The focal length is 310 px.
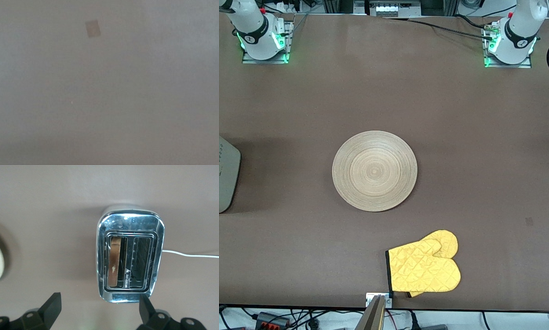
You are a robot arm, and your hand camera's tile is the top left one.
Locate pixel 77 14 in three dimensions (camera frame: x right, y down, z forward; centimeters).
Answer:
(-5.8, -12.4, 57.7)

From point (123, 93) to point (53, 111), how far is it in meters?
0.137

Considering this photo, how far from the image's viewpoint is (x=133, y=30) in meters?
0.571

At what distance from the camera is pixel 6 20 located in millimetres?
587

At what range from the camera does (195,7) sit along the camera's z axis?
1.850ft

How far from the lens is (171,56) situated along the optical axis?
568mm

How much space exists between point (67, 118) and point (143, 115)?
0.145m

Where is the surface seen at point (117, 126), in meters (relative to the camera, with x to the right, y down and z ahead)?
(0.015, 0.083, 0.576)

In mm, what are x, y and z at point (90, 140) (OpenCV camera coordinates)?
(-37, 111, 580)

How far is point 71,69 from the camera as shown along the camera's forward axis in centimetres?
57.9

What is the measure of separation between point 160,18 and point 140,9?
0.133ft

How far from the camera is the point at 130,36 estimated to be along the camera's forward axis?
57.2 cm

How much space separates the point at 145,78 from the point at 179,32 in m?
0.104

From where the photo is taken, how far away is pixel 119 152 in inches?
22.71

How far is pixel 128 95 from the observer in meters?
0.573

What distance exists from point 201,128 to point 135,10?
9.93 inches

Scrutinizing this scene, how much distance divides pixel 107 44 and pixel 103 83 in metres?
0.073

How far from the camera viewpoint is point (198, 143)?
1.861ft
